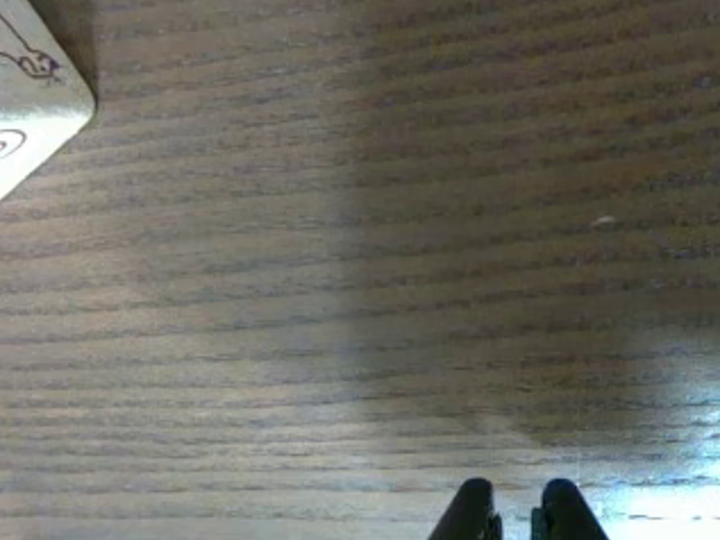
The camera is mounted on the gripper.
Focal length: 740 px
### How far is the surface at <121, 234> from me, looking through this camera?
12.3 cm

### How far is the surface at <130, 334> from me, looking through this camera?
12.7 cm

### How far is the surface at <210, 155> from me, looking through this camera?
11.4 cm

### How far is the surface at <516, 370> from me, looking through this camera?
10.4 cm

